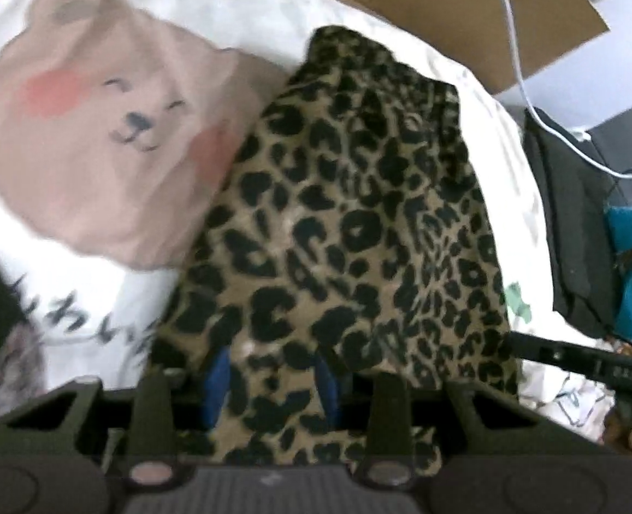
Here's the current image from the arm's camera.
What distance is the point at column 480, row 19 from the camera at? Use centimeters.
39.4 centimeters.

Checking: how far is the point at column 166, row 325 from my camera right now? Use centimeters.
16.9 centimeters.

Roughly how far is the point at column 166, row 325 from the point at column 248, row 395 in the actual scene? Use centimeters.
5.2 centimeters.

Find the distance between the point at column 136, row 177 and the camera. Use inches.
7.7 inches.

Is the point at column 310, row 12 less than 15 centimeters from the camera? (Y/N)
N.

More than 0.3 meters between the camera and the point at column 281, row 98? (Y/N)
N.

